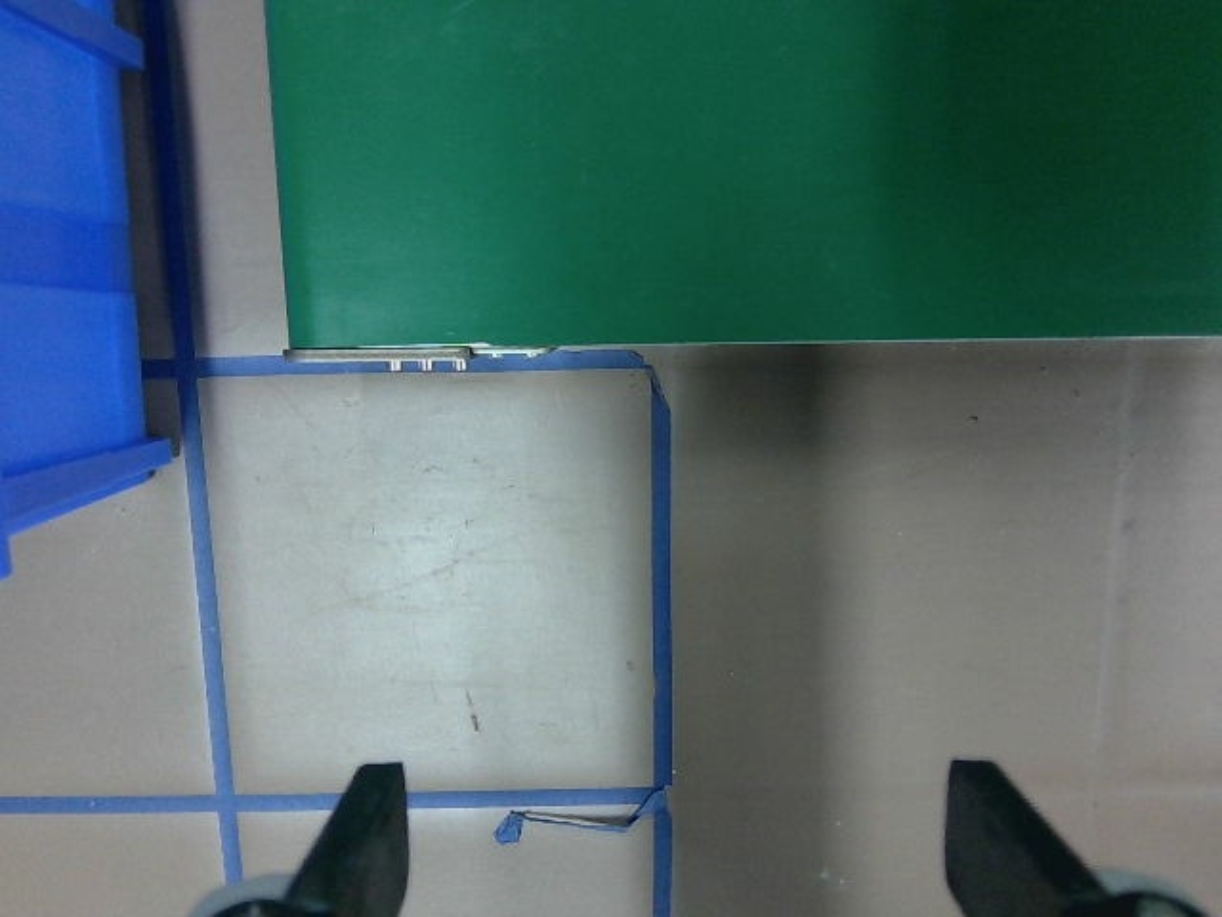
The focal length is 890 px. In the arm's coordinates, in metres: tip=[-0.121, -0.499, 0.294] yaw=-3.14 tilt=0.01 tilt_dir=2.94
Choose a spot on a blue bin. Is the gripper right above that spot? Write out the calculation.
Blue bin: at (73, 444)
Going straight down, the gripper lands at: (636, 504)
Offset right in the picture ≈ -0.249 m
Offset up in the picture ≈ 0.043 m
Picture right, in the arm's axes = (cos(yaw), sin(yaw)) = (cos(-3.14), sin(-3.14)) = (-1.000, -0.002)
Picture up, in the arm's axes = (-sin(yaw), cos(yaw)) = (0.002, -1.000)
Move = offset right * picture right + offset up * picture up = -0.249 * (-1.000, -0.002) + 0.043 * (0.002, -1.000) = (0.249, -0.043) m
Goal = tip + move = (-0.121, -0.499) + (0.249, -0.043) = (0.128, -0.542) m
Distance to move = sqrt(0.249^2 + (-0.043)^2) = 0.253 m
Lined up (within 0.02 m)? 0.253 >= 0.02, so no
